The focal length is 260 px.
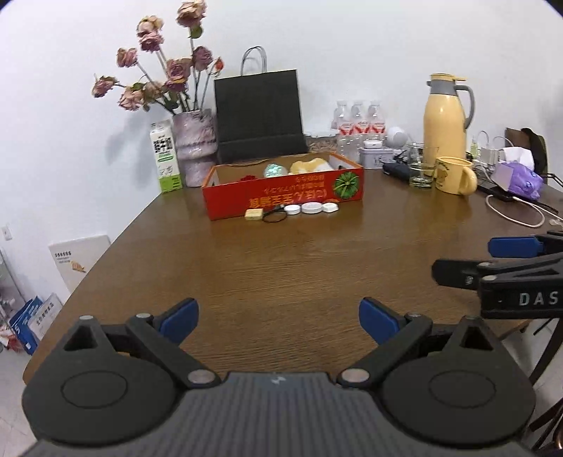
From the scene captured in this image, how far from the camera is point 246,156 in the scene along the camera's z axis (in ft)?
2.528

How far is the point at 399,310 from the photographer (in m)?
0.250

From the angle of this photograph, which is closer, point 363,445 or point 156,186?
point 363,445

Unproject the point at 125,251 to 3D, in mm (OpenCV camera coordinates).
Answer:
(-294, 32, 439)

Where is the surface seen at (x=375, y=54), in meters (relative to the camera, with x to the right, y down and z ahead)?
(0.339, -0.642, 0.728)

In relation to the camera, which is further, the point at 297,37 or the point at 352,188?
the point at 297,37

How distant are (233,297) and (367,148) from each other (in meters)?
0.685

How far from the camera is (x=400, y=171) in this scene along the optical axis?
2.147 ft

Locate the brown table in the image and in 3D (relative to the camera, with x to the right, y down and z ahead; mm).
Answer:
[299,267], at (26, 43, 344)

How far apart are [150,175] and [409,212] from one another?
0.852 meters

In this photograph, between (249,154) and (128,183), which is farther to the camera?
(128,183)

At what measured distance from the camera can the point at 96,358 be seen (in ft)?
0.184

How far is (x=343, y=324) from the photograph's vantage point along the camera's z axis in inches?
9.68

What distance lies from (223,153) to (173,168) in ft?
0.576

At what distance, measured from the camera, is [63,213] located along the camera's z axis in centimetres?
88.6

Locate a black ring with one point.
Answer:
[274, 218]

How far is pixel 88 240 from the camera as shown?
950mm

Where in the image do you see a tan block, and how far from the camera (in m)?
(254, 213), 0.495 m

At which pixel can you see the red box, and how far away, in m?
(285, 197), 0.518 m

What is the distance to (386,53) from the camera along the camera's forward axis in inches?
28.51

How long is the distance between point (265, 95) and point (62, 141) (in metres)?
0.858
